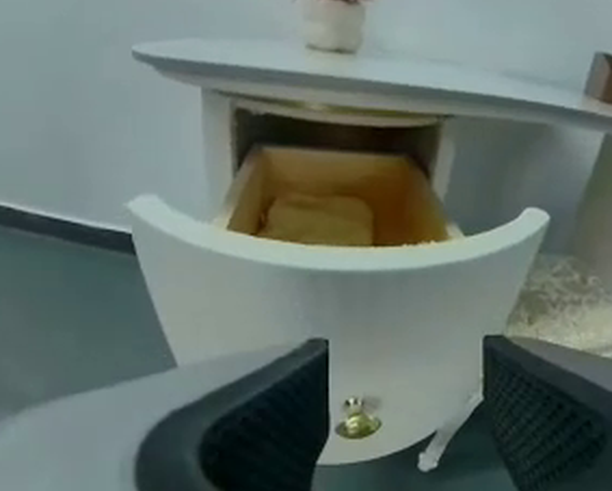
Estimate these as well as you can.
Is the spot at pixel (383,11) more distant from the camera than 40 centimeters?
Yes.
